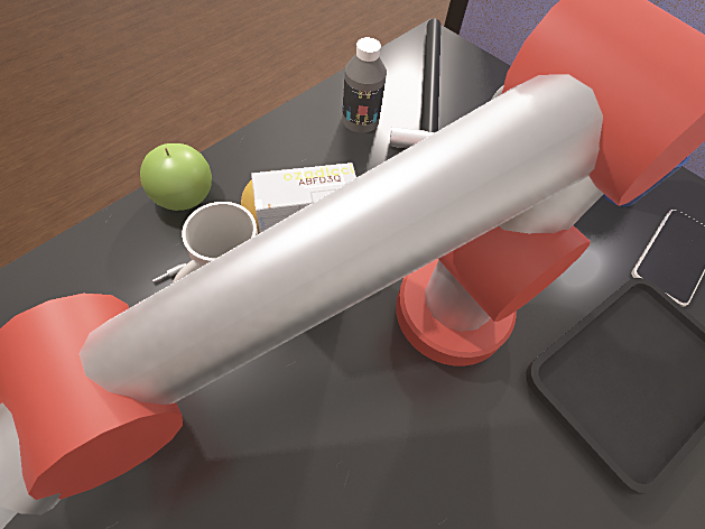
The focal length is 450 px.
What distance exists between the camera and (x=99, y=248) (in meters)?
0.522

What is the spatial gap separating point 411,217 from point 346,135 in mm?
415

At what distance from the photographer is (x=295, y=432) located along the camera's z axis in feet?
1.422

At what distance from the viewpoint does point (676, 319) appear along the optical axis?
52.4 cm

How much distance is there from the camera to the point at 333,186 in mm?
381

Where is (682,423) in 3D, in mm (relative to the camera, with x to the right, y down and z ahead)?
(340, 163, 462)

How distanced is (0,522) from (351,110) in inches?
21.85

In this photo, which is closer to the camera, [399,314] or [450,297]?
[450,297]

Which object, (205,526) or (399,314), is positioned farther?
(399,314)

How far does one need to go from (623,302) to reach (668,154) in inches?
12.95

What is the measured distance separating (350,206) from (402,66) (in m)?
0.554

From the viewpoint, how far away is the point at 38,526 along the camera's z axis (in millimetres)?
380

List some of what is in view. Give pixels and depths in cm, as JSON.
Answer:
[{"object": "bottle", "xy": [363, 87], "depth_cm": 58.6}, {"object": "hammer", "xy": [428, 94], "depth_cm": 66.9}, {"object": "phone", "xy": [676, 257], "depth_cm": 56.5}]

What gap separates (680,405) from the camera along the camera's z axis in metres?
0.472

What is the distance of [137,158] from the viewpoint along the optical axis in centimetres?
179.1

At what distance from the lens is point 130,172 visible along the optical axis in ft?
5.751

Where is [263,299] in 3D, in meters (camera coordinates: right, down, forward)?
(-0.054, 0.022, 0.275)

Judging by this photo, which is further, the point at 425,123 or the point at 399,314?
the point at 425,123
